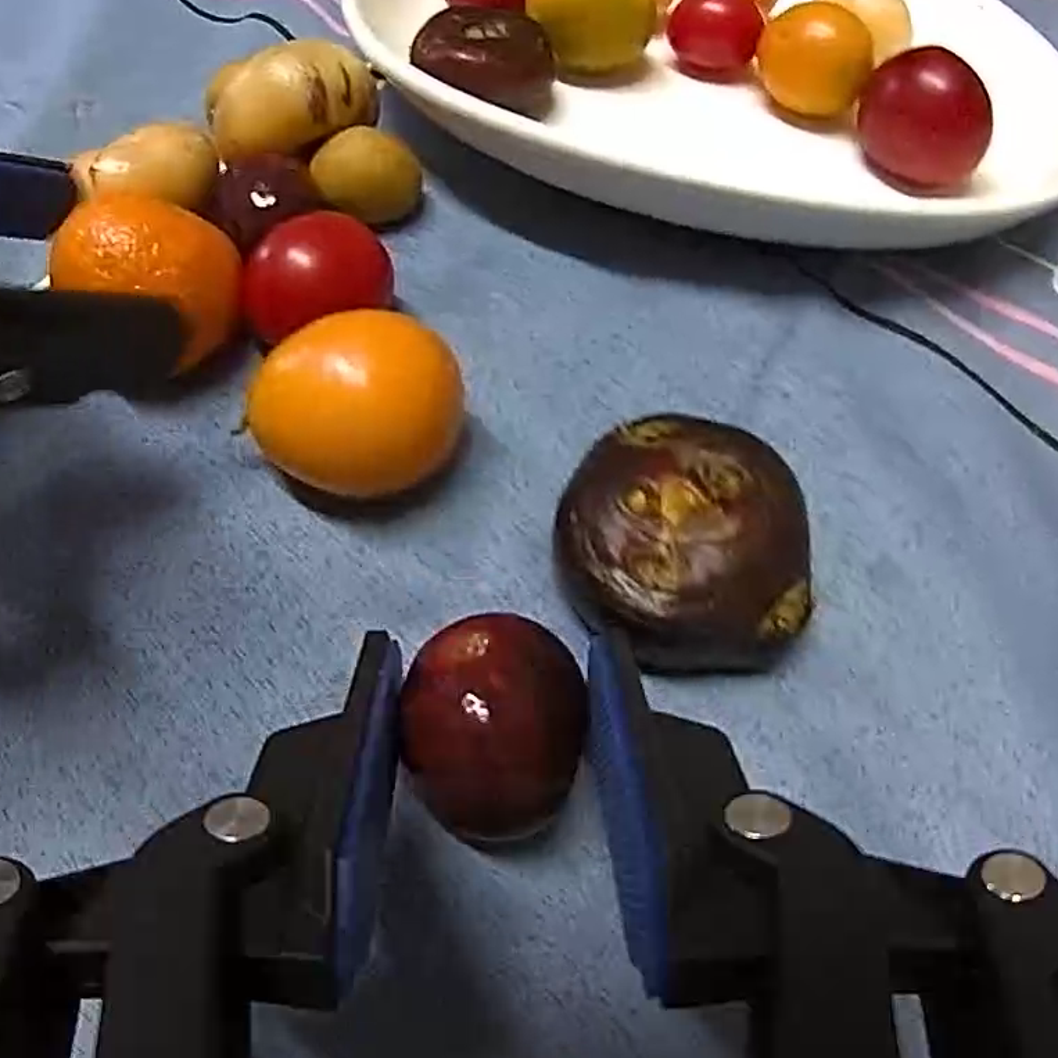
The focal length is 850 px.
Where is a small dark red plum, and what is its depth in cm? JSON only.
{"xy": [492, 727], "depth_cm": 10.5}
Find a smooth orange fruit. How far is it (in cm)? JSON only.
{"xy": [358, 401], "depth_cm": 14.2}
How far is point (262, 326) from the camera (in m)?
0.170
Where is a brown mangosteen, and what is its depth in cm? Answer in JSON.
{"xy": [684, 540], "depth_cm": 13.1}
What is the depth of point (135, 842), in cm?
11.6
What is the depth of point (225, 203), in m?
0.187
